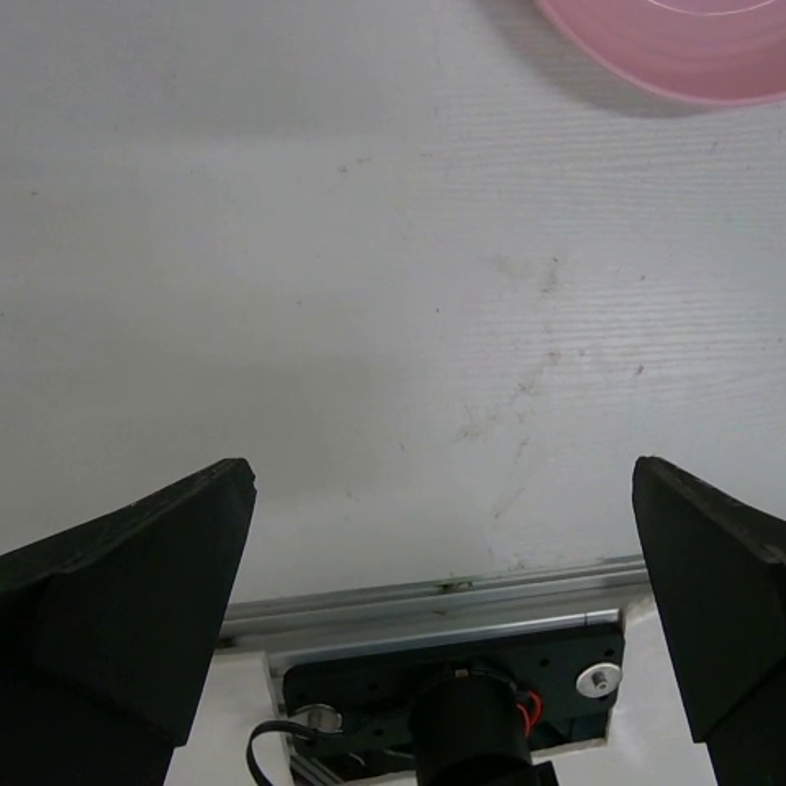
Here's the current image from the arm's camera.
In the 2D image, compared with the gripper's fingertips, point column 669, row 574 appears lower.
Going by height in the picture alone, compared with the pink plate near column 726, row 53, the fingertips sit lower.
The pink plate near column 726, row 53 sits 19 centimetres from the gripper's fingertips.
